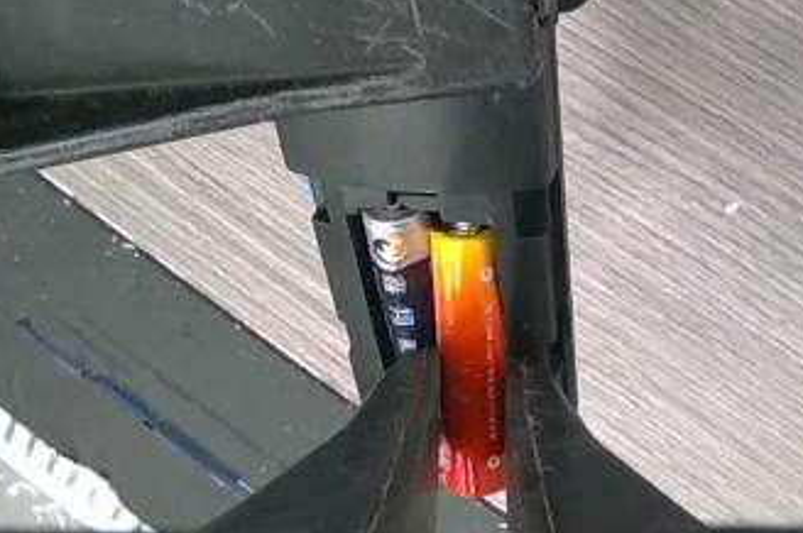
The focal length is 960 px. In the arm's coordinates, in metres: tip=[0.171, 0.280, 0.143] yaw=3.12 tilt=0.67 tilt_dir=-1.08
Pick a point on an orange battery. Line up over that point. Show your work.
Orange battery: pixel (471, 321)
Going straight down, the gripper lands at: (470, 376)
Error right in the image ≈ 0.004 m
Error up in the image ≈ 0.012 m
Image right, in the arm's axes = (cos(yaw), sin(yaw)) = (cos(3.12), sin(3.12)) = (-1.000, 0.022)
Image up, in the arm's axes = (-sin(yaw), cos(yaw)) = (-0.022, -1.000)
Move = error right · image right + error up · image up = 0.004 · (-1.000, 0.022) + 0.012 · (-0.022, -1.000) = (-0.004, -0.012) m
Goal = tip + move = (0.171, 0.280) + (-0.004, -0.012) = (0.167, 0.268) m
Length of the move = √((-0.004)² + (-0.012)²) = 0.013 m
Lined up before moving (within 0.02 m)? 0.013 < 0.02, so yes
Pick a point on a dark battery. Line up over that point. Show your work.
Dark battery: pixel (400, 235)
Going straight down, the gripper lands at: (470, 376)
Error right in the image ≈ -0.006 m
Error up in the image ≈ 0.025 m
Image right, in the arm's axes = (cos(yaw), sin(yaw)) = (cos(3.12), sin(3.12)) = (-1.000, 0.022)
Image up, in the arm's axes = (-sin(yaw), cos(yaw)) = (-0.022, -1.000)
Move = error right · image right + error up · image up = -0.006 · (-1.000, 0.022) + 0.025 · (-0.022, -1.000) = (0.005, -0.025) m
Goal = tip + move = (0.171, 0.280) + (0.005, -0.025) = (0.176, 0.255) m
Length of the move = √(0.005² + (-0.025)²) = 0.025 m
Lined up before moving (within 0.02 m)? 0.025 ≥ 0.02, so no
